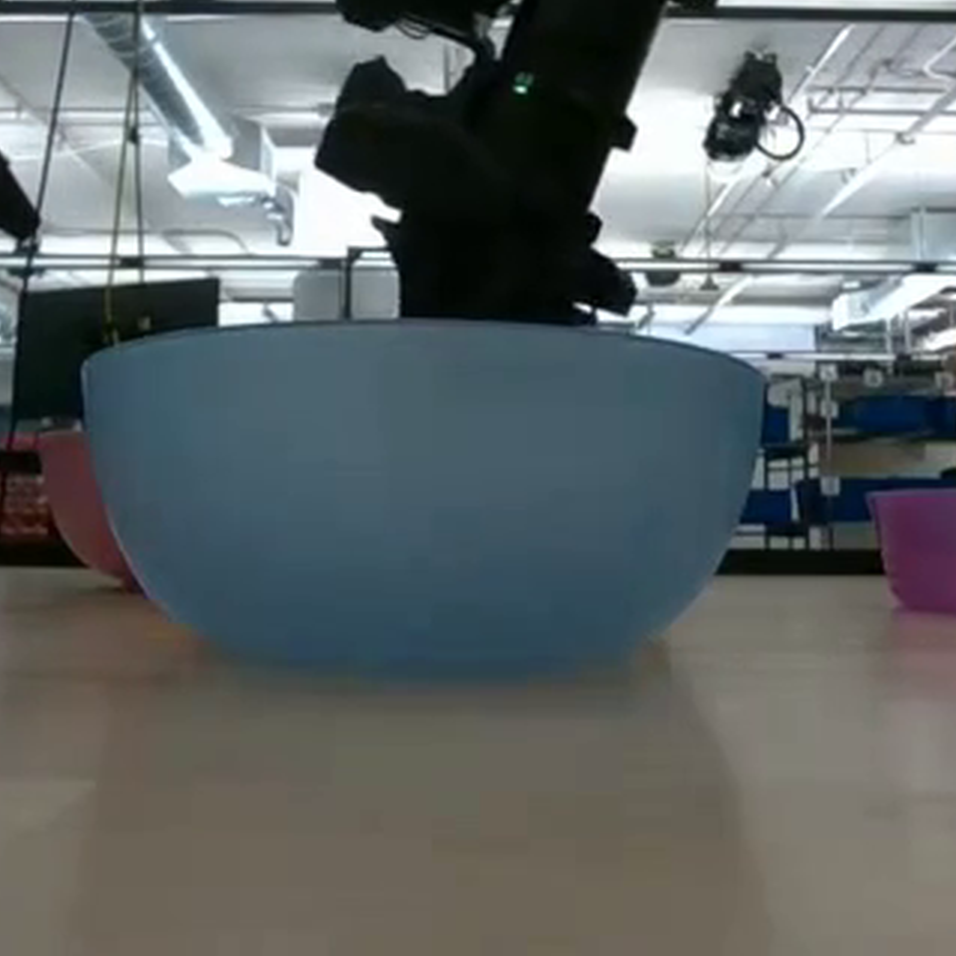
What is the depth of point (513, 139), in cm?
37.7
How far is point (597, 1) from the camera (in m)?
0.37
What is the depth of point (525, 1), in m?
0.39
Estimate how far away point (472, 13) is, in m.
0.41
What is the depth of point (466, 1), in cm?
39.5
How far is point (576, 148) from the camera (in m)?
0.38
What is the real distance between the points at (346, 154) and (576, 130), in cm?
9.8
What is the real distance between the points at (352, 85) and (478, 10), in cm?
6.1
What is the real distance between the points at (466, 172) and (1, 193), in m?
0.23
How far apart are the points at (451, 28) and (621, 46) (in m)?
0.07
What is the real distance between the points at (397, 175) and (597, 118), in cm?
10.1
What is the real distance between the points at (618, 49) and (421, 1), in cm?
8.3
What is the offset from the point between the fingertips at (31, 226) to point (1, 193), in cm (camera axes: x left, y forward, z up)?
0.5, -1.8, 1.1
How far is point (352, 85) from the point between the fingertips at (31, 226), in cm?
16.5
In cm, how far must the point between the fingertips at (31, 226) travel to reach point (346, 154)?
19.4
